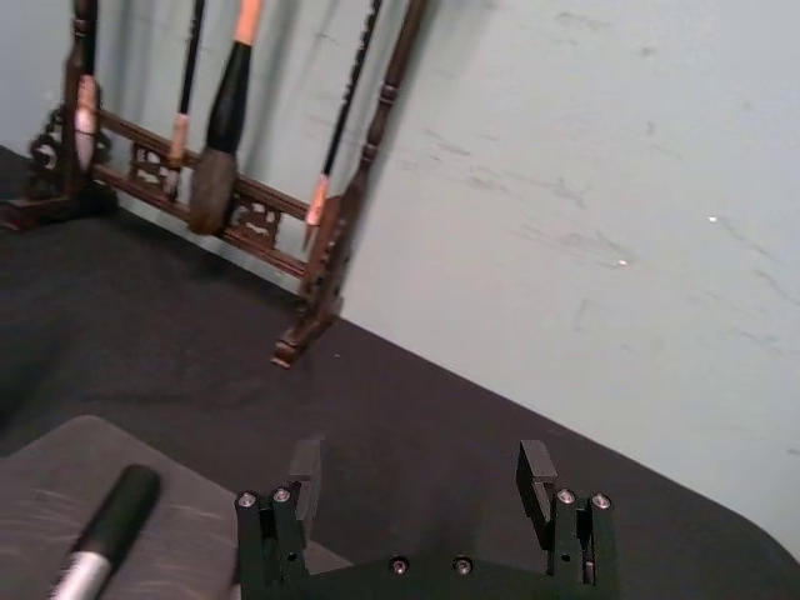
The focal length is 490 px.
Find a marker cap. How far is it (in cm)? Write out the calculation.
Position in the image: (106, 531)
Opposite edges: (98, 553), (149, 468)
Apparent span = sqrt((149 - 98)**2 + (553 - 468)**2) = 99 px
Actual span ~ 4.1 cm
Depth = focal length * actual span / apparent span = 490 * 4.1 / 99 = 20.3 cm
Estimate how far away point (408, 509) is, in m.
0.292
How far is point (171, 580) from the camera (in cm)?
21.4
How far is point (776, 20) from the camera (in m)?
0.288
